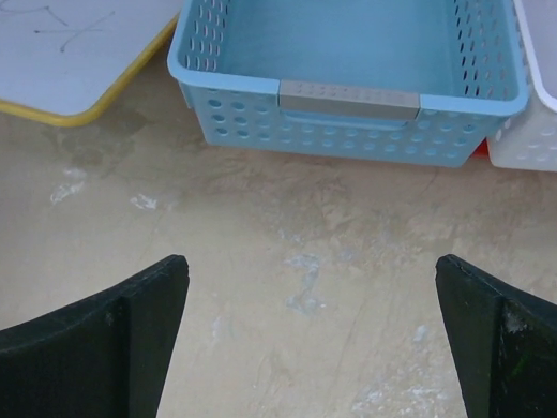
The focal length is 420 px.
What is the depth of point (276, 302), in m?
0.389
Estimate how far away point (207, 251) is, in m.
0.391
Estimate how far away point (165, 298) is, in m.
0.127
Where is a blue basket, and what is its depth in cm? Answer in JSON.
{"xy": [365, 58], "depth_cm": 39.4}
